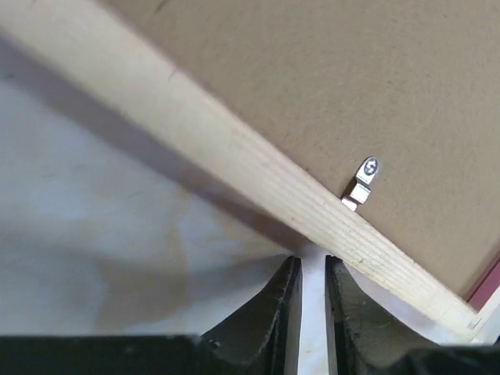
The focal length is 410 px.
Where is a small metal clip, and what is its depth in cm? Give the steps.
Location: (357, 193)
Edge pixels: (348, 207), (377, 160)
Size in the image = sqrt((377 - 348)^2 + (207 - 160)^2) = 55 px
Physical size ≈ 1.9 cm
Distance = focal length * physical size / size in the image = 410 * 1.9 / 55 = 14.2 cm
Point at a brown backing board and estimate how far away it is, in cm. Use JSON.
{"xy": [441, 79], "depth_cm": 14.5}
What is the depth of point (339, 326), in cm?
8.9
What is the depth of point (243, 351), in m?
0.069
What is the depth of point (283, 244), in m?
0.144
